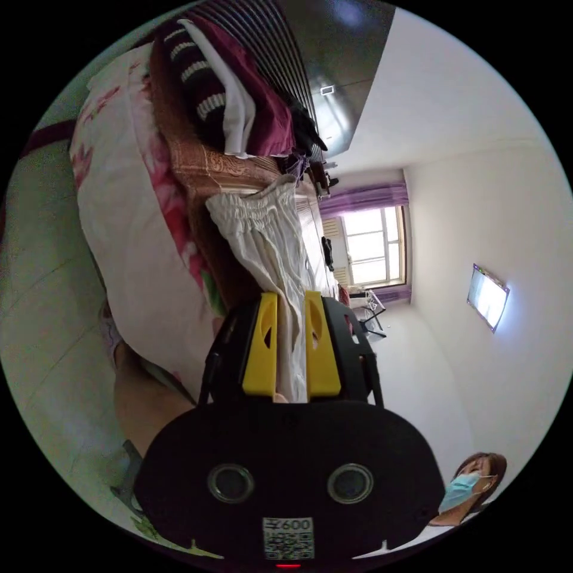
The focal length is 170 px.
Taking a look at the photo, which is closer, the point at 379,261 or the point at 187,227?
the point at 187,227

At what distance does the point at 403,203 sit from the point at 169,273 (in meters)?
6.836

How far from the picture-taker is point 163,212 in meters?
0.233

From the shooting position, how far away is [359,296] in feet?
17.076

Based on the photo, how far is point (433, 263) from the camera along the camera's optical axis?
427.3cm

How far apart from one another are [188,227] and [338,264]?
20.968ft

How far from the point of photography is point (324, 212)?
5.294 m

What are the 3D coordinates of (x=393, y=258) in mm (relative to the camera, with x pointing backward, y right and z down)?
(-5916, 4111, -1328)

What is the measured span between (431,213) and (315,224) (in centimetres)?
455.3

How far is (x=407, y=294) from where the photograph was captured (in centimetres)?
608.0

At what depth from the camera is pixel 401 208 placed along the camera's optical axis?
494.4cm

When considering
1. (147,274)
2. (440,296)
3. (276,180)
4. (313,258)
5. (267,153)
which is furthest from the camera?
(440,296)

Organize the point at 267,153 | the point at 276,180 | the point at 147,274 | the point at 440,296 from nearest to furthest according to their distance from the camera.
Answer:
the point at 147,274, the point at 267,153, the point at 276,180, the point at 440,296

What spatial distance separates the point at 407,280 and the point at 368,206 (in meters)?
3.359

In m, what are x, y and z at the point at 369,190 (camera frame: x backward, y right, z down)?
(-4.753, 2.669, -3.431)

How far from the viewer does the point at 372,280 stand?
20.965 ft

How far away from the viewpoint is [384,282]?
624.7cm

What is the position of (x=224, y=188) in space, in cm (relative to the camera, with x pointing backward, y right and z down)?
(-35.8, -16.5, -26.0)

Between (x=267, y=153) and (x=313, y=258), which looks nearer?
(x=267, y=153)

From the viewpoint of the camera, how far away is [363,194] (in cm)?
485.9

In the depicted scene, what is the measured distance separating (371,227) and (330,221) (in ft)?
5.051

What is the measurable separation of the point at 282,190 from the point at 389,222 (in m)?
6.414

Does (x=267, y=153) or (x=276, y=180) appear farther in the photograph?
(x=276, y=180)
